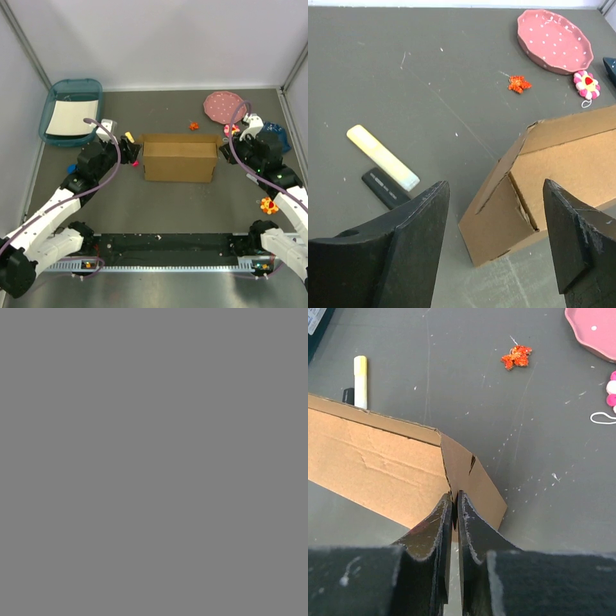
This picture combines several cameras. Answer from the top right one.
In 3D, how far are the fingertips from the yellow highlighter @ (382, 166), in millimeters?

236 millimeters

